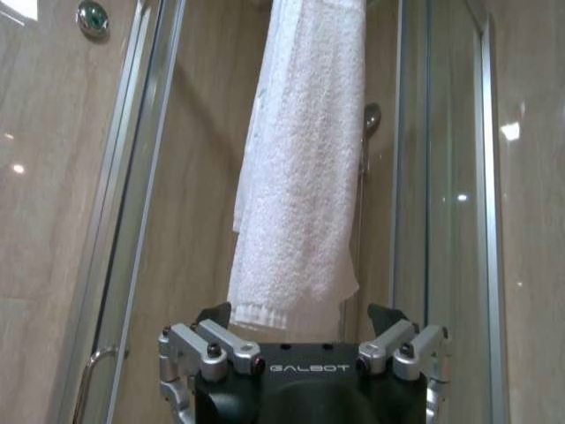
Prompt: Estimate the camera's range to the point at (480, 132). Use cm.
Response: 87.7 centimeters

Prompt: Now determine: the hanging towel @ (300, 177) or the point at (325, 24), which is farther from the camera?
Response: the point at (325, 24)

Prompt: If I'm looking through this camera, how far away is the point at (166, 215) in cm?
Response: 108.7 centimeters

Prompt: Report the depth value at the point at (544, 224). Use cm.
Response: 71.5 centimeters

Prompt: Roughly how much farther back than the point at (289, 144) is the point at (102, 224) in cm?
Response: 60.0 centimeters

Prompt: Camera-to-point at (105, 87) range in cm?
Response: 99.6 centimeters

